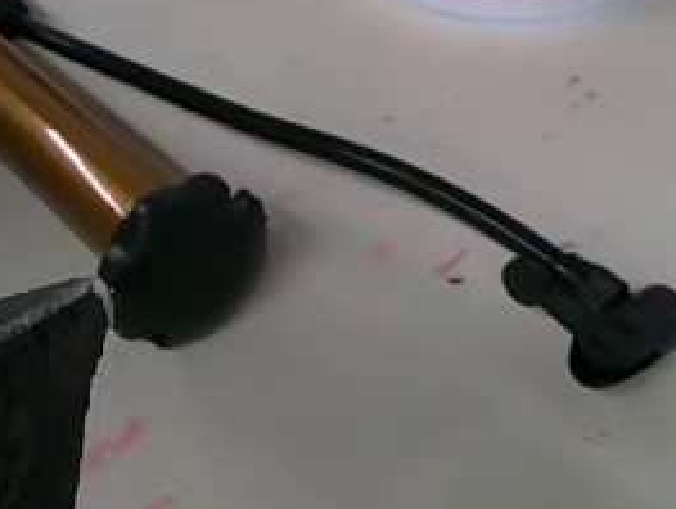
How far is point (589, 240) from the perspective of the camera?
0.893ft

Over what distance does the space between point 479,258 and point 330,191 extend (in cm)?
5.0

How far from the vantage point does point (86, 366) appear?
9.7 cm

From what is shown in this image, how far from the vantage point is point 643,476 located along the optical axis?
0.735ft

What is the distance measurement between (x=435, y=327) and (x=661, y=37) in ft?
0.468

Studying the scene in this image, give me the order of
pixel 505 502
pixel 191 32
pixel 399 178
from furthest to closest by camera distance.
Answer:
pixel 191 32 > pixel 399 178 > pixel 505 502

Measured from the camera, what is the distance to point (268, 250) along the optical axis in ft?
0.919

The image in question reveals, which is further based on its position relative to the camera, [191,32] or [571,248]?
[191,32]

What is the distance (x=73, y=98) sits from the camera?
29.0cm

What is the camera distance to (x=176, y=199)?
0.792ft

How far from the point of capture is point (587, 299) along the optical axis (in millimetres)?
239

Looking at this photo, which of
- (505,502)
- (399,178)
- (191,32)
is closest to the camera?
(505,502)

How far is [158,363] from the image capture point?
25.8 centimetres

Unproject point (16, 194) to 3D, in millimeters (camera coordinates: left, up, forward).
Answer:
(97, 18, 305)

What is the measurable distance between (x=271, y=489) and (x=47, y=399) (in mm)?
150

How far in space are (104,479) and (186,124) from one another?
0.126 metres

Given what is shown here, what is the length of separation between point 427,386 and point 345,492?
0.034 meters

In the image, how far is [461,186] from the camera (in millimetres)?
290

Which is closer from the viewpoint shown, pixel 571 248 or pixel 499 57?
pixel 571 248

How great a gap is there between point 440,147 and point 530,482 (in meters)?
0.114

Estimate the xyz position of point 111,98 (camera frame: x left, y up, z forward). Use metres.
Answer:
(0.074, 0.051, 0.331)

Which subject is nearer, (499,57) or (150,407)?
(150,407)

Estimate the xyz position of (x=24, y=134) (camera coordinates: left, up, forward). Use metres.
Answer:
(0.088, 0.034, 0.283)
